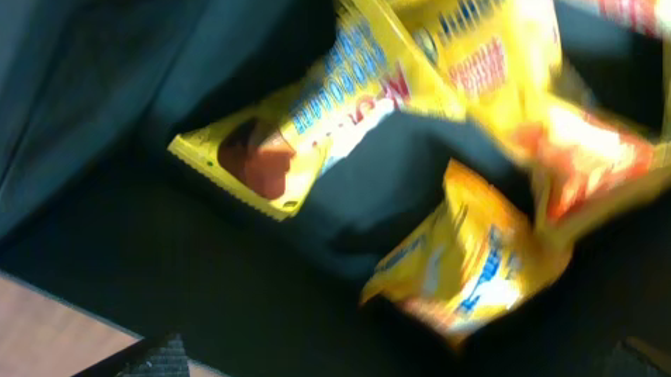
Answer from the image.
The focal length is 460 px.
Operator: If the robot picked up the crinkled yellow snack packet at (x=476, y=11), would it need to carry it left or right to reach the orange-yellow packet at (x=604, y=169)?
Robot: right
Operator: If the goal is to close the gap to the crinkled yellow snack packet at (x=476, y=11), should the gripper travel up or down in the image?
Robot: up
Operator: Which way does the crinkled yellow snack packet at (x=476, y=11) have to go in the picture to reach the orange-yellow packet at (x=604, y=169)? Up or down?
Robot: down
